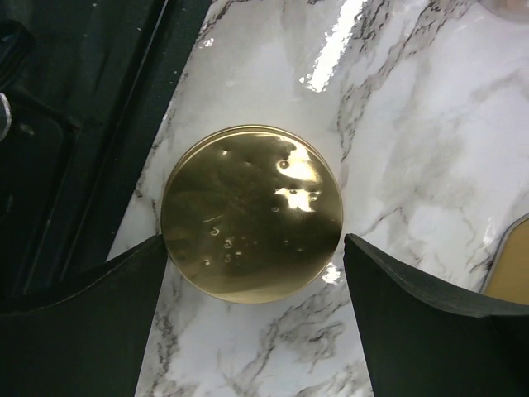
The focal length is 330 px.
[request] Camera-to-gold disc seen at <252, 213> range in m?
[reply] Roughly 0.140 m.
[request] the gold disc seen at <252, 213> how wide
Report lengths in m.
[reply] Roughly 0.079 m.
